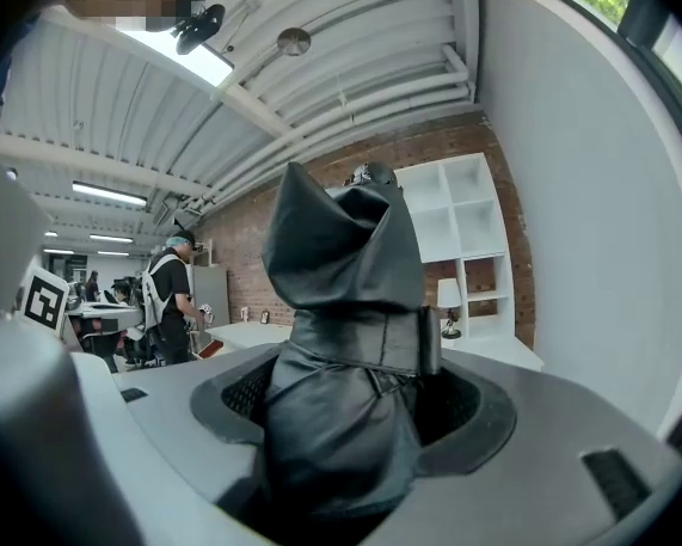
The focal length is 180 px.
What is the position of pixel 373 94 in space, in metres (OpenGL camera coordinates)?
(0.225, 1.306, -0.958)

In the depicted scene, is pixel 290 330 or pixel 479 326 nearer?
pixel 479 326

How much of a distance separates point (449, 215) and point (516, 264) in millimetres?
673

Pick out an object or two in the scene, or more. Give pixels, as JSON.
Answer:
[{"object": "folded umbrella", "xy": [348, 316]}]

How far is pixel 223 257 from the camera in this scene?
2.52m

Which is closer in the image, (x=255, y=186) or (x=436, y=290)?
(x=436, y=290)

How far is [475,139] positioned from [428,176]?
630mm

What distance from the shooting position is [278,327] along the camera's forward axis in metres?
1.85

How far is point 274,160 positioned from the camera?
1.66 meters

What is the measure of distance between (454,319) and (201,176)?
138.43 inches

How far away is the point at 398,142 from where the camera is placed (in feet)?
4.36

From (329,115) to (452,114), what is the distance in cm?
109.8

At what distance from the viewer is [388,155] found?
1377 millimetres

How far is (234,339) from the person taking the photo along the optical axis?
4.856 ft

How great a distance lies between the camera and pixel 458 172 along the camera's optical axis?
1.02 metres

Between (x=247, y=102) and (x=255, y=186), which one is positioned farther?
(x=255, y=186)

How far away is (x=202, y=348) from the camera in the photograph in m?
1.88

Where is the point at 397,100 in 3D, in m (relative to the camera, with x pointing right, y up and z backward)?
(0.437, 1.365, -1.034)
